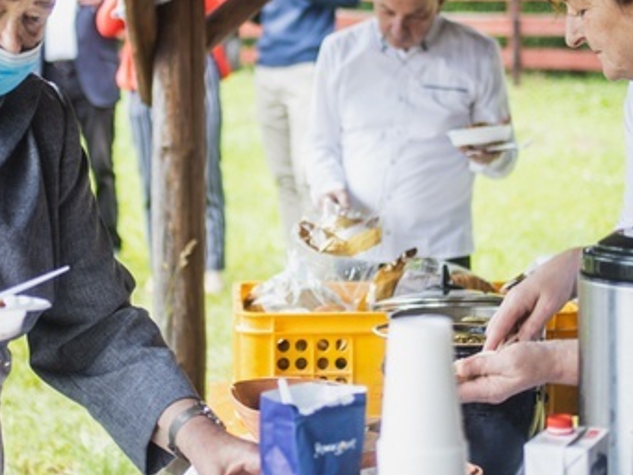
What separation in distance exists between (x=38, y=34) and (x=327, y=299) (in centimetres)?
138

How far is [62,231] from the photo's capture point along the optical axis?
6.86ft

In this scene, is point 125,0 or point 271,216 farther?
point 271,216

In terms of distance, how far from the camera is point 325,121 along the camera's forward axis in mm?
5160

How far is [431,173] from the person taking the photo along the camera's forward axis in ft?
16.4

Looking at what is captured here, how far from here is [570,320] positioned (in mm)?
2866

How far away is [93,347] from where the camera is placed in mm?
2098

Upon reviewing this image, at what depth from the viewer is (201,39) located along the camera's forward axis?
4.42m

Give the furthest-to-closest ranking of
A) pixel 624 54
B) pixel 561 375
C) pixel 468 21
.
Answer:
pixel 468 21 → pixel 624 54 → pixel 561 375

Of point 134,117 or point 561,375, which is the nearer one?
point 561,375

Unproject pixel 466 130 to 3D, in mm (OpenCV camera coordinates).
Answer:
(471, -335, 4174)

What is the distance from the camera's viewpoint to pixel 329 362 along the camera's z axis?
297 cm

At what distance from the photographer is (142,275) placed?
8216 mm

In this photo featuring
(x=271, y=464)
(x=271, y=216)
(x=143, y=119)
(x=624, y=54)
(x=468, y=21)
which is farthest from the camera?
(x=468, y=21)

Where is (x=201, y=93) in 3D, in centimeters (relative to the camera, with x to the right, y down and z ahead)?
(-38, -48, 443)

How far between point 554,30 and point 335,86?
11373mm

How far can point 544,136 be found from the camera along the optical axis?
43.4 feet

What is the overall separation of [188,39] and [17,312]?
287 centimetres

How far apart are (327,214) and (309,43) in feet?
11.1

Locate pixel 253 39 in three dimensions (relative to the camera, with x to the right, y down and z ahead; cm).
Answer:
(-91, -284, 1905)

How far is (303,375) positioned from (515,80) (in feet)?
45.3

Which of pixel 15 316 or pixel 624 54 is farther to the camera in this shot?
pixel 624 54

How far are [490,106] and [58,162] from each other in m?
3.23
